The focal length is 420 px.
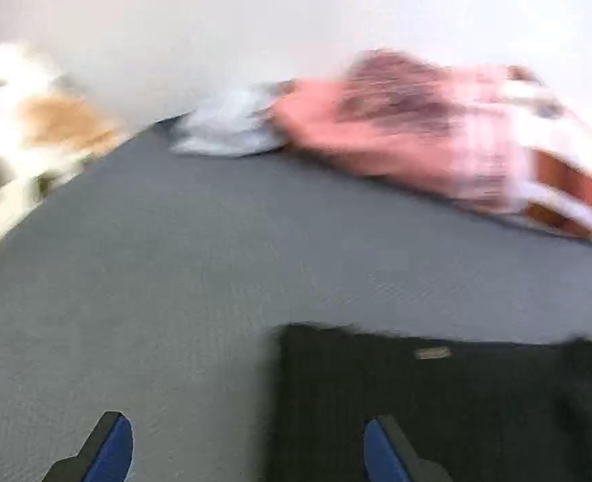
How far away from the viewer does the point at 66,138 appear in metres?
0.54

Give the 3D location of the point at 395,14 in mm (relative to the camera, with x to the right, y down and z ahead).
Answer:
(168, -368, 597)

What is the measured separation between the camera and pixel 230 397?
0.26 meters

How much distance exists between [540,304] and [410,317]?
0.553ft

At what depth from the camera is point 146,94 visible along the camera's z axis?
0.73 metres

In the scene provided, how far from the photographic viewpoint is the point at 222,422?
244 millimetres

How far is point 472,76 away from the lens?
59.0 cm

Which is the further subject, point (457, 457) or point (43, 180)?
point (43, 180)

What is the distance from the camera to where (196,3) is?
0.63 metres

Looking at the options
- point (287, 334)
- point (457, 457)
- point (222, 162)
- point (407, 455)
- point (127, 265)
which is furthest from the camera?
point (222, 162)

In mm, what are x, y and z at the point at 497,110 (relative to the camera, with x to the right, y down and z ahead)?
(282, -188, 520)

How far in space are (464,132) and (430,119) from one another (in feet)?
0.16

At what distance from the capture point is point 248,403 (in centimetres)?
25.9

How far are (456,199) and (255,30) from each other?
1.366 feet

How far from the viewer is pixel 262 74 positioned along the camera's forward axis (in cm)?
68.5

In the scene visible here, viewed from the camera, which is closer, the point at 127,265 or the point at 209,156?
the point at 127,265

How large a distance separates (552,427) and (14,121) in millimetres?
682

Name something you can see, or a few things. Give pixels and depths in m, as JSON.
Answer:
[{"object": "black pants", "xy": [482, 447], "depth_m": 0.217}, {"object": "pink patterned cloth", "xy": [434, 133], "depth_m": 0.523}, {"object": "grey mat", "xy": [142, 270], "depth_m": 0.359}]
